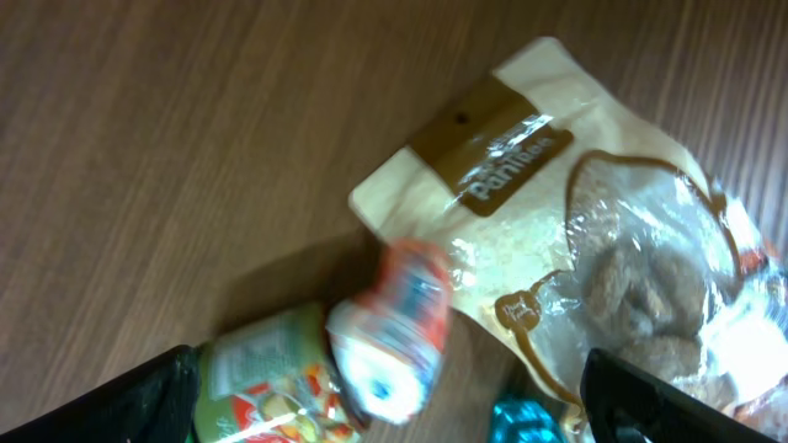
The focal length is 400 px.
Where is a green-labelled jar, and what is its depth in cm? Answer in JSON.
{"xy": [265, 382], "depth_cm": 16.0}
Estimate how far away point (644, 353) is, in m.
0.189
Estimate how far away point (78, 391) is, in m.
0.226
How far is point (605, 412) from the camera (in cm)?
8.5
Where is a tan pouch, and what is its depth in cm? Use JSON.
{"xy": [591, 247], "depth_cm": 20.0}
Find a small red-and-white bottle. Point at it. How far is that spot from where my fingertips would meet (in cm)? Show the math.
Where the fingertips would meet: pixel (389, 367), depth ≈ 9.5 cm
Small red-and-white bottle: pixel (394, 321), depth ≈ 16.3 cm
Forward = object depth − fingertip depth = 16.3 − 9.5 = 6.8 cm
Right of the fingertips ≈ 0.2 cm
Down from the fingertips ≈ 0.6 cm
Straight-line distance = √(forward² + right² + down²) = √(6.8² + 0.2² + 0.6²) = 6.8 cm
